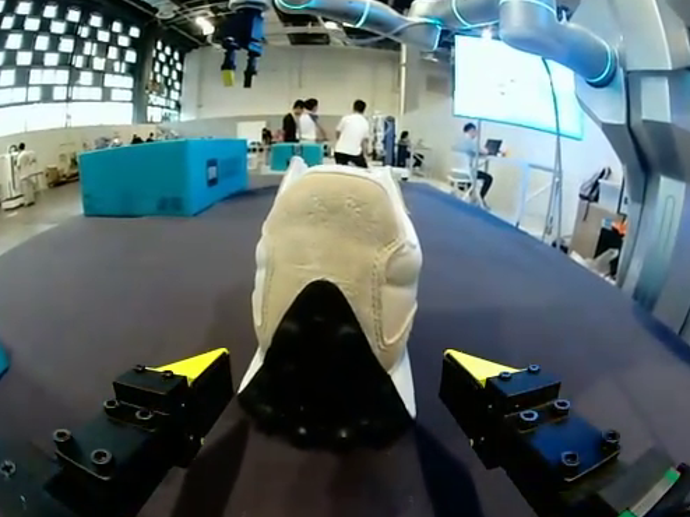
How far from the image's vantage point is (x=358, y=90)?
619.8 cm

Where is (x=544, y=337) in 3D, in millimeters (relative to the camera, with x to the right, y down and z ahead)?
(167, 68, 202)

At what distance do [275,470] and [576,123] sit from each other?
238.7cm

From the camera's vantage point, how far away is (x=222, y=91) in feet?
18.670

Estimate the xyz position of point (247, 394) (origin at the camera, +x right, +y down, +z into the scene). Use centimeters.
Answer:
(-4.8, 6.9, 13.1)

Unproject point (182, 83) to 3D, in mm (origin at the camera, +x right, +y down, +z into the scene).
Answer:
(-3953, -4216, 5446)

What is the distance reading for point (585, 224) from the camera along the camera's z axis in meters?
2.187

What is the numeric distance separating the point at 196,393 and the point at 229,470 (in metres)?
0.057

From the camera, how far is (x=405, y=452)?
119 millimetres

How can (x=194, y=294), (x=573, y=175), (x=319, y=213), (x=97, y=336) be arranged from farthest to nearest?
(x=573, y=175), (x=194, y=294), (x=97, y=336), (x=319, y=213)

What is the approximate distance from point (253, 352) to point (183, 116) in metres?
7.493

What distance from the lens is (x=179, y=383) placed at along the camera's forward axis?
0.070 m

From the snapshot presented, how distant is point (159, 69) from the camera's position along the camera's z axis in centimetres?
471.7

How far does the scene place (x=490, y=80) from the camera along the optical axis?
1.617 meters

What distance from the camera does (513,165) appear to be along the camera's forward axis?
3.267 metres

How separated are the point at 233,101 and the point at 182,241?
7.004 metres

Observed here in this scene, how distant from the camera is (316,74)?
6.054m

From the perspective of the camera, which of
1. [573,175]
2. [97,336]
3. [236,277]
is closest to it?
[97,336]

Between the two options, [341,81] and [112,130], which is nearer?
[112,130]

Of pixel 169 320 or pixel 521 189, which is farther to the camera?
pixel 521 189

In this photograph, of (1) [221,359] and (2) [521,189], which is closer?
(1) [221,359]

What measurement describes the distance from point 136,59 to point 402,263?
769.5 centimetres

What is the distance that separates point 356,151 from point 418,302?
3812mm
